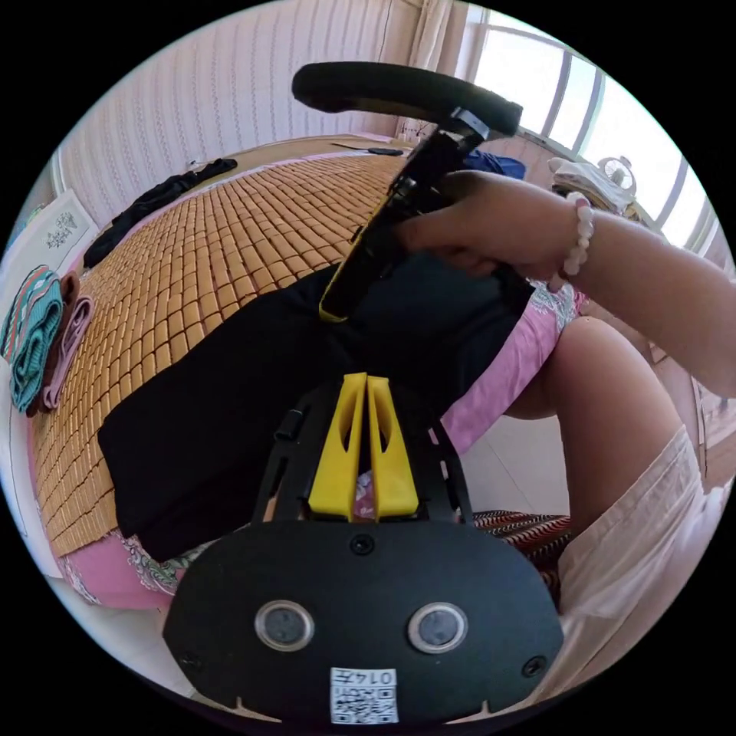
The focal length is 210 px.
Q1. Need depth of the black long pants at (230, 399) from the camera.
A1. 17 cm.

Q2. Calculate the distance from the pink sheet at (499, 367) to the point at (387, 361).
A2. 14 cm.

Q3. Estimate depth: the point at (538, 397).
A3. 37 cm.

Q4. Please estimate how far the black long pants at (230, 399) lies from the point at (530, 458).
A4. 112 cm.

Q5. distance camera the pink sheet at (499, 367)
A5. 23 cm.

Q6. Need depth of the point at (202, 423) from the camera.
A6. 15 cm.

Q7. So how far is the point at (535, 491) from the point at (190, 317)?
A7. 126 cm.

